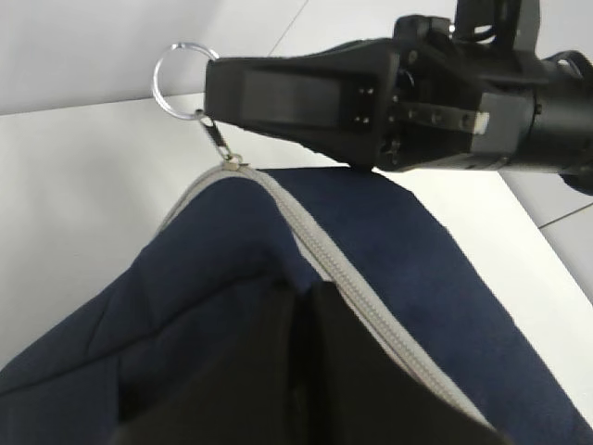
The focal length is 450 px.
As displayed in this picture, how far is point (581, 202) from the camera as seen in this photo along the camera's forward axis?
67.4cm

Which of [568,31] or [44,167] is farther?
[568,31]

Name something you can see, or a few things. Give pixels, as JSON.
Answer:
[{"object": "ring", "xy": [178, 69]}, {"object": "zipper", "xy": [306, 250]}]

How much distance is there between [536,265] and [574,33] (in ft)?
1.040

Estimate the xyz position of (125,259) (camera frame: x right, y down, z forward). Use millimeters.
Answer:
(-125, 38, 335)

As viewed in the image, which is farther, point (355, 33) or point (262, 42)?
point (355, 33)

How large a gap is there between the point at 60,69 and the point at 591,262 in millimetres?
732

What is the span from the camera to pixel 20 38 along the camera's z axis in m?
0.294

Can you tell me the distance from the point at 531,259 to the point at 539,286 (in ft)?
0.141

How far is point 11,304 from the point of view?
11.05 inches

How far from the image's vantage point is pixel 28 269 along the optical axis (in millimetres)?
296

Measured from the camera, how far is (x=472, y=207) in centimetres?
63.5

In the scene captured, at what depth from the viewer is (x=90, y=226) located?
0.333m

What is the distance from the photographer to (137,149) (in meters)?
0.388

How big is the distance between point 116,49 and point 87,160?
88mm

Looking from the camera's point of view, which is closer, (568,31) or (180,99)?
(180,99)

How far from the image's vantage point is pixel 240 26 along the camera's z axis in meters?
0.412

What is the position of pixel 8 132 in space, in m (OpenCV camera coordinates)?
(-0.209, -0.054, 0.335)
